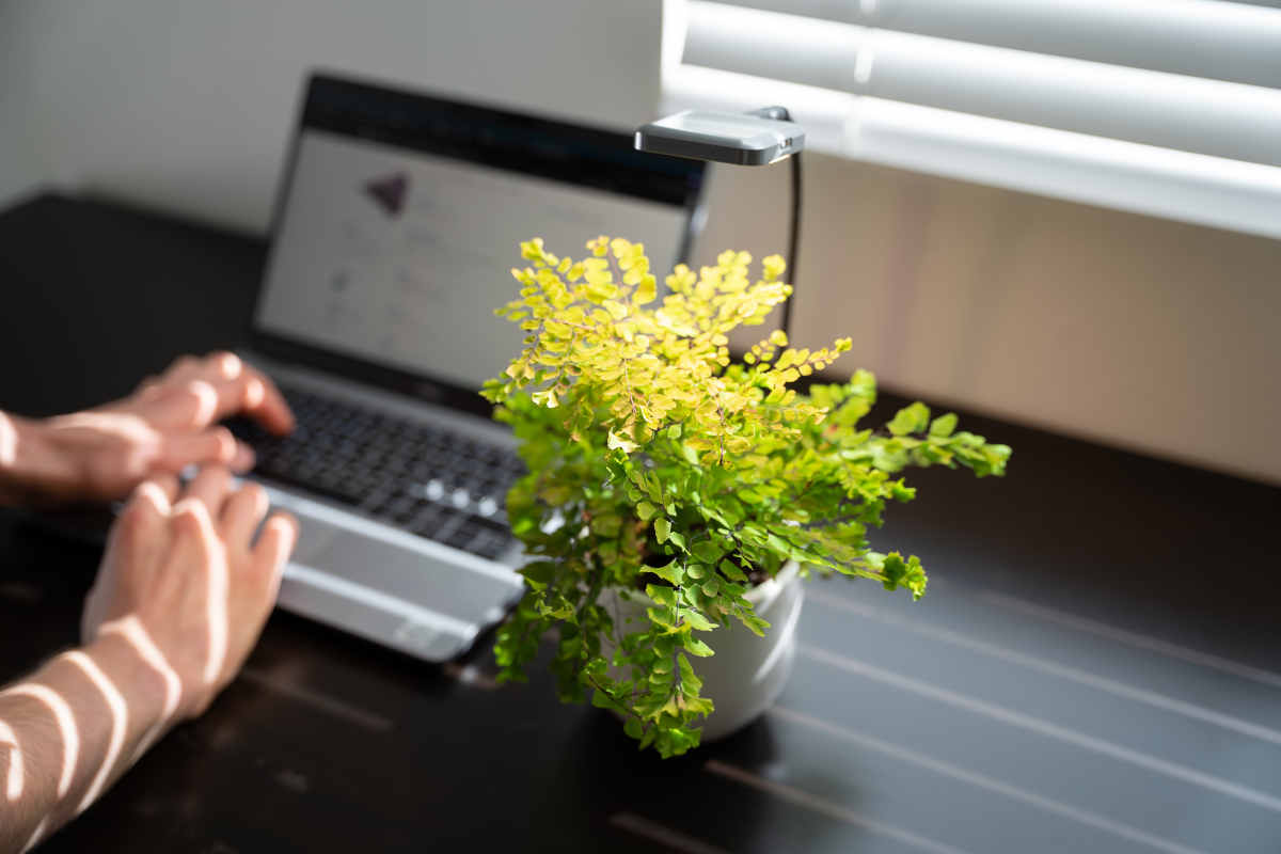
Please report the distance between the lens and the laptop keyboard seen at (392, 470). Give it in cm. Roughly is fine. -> 125 cm.
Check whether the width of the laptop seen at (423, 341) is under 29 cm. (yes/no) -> No.
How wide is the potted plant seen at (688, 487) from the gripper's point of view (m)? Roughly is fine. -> 0.28 m.
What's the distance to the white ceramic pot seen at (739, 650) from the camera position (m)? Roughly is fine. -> 0.99 m.
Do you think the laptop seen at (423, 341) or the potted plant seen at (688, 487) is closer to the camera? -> The potted plant.
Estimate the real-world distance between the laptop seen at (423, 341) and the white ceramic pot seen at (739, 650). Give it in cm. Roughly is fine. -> 46 cm.
